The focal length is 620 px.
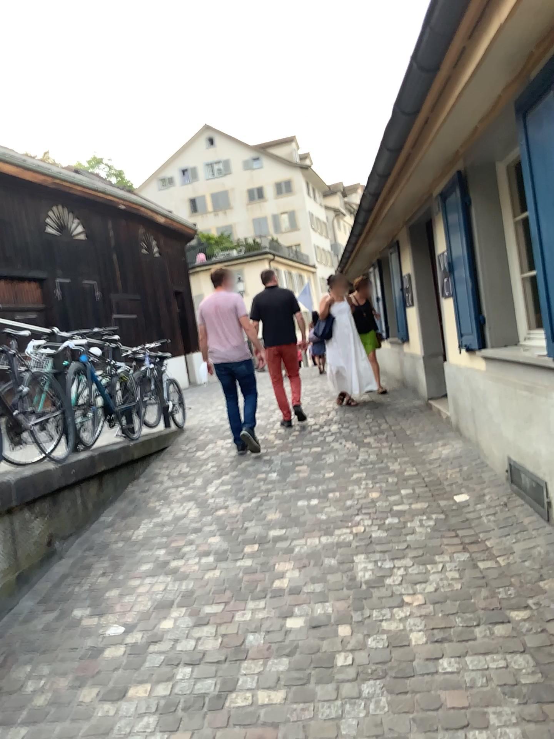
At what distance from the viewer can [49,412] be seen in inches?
169

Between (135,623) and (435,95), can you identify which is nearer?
(135,623)

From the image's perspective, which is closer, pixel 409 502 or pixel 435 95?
pixel 435 95

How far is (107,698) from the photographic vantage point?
96.7 inches

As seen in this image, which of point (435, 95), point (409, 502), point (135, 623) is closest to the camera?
point (135, 623)

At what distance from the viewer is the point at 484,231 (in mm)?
4234

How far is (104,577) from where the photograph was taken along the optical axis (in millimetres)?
3646

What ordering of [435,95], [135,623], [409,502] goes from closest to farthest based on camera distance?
[135,623] < [435,95] < [409,502]

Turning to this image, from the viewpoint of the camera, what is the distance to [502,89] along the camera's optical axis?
3000mm

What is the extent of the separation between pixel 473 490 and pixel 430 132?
2.32 metres

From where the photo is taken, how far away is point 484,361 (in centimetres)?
411

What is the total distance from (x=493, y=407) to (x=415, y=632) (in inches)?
72.8

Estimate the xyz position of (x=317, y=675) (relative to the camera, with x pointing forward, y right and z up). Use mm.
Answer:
(2426, 155, -1212)

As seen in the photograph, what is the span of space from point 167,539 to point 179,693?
1709 millimetres

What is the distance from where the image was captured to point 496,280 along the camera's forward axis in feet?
13.7

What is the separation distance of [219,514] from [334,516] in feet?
2.92

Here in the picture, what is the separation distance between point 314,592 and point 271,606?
0.24 m

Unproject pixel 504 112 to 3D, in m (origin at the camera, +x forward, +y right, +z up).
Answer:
(3.41, 1.26, 1.41)

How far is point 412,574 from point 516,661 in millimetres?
822

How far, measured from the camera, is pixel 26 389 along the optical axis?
12.9 feet

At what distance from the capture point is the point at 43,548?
3.95m

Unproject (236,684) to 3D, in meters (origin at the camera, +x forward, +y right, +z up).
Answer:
(2.44, -0.16, -1.25)
